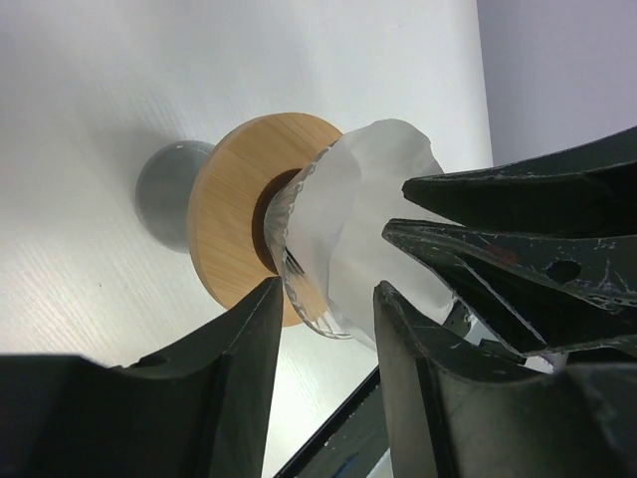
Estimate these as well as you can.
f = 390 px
> How much deeper does the surface at [292, 335] sit in the image than the surface at [564, 195] in centimetres?
about 27.9 cm
> How much deeper does the surface at [552, 125] sit in the image than the surface at [140, 318] in centimetres?
about 30.9 cm
> How much deeper does the surface at [554, 95] sit in the image than the surface at [163, 317] in centimetres?
about 27.1 cm
> Guess how far the surface at [289, 345] is from the lens. Report lengths in centimetres.
about 41.7 cm
> How much distance lies between the surface at [554, 95] and the surface at [289, 345], point to point in centimetres?
about 54.3 cm
> How far from the surface at [564, 195] is the surface at [140, 318] in centimetres?
about 29.7 cm
